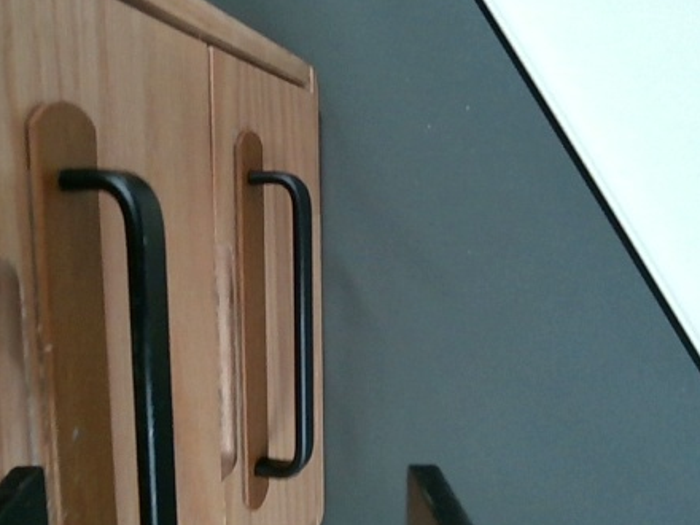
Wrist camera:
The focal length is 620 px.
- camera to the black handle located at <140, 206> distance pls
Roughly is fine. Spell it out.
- Nineteen centimetres.
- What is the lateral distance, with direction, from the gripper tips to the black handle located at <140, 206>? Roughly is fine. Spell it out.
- Left: three centimetres.
